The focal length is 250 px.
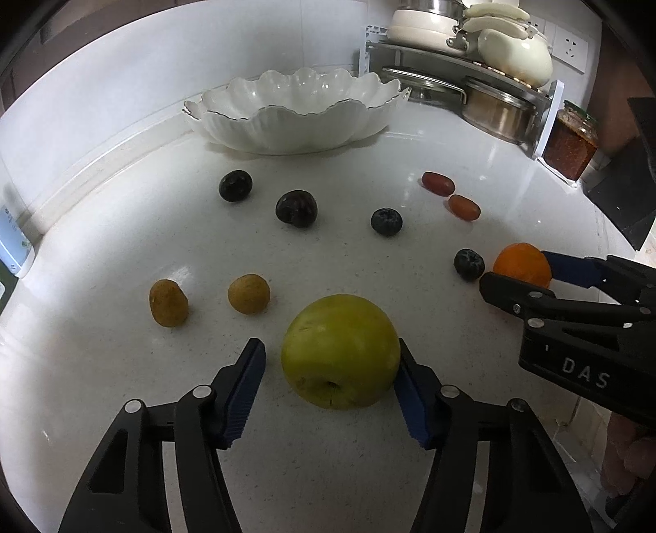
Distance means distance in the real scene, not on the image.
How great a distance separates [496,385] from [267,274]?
0.153 meters

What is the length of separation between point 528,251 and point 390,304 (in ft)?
0.325

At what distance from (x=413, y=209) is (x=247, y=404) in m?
0.180

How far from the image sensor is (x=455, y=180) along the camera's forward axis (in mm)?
224

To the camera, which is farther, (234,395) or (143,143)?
(143,143)

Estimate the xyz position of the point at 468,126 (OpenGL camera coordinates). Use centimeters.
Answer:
(26.7, 28.0, -35.1)

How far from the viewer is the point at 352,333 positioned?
87 millimetres

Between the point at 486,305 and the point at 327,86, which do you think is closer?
the point at 486,305

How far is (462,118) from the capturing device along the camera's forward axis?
1.249 feet

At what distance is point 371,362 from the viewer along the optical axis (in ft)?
0.277

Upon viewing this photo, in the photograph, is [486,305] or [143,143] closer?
[486,305]

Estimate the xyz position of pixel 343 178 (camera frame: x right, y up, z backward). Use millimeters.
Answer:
(17, 91, -218)

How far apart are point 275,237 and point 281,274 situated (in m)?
0.033

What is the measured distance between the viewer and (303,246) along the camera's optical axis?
0.168 meters

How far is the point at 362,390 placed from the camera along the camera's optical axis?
0.086 meters

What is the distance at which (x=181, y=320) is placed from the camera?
128 millimetres

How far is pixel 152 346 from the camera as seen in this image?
0.124 metres

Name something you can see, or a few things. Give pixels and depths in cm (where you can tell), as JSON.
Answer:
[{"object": "green apple", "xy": [340, 350], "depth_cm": 8.5}, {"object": "pot rack", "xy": [471, 63]}, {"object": "jar", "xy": [570, 141]}, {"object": "white scalloped bowl", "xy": [295, 110]}]
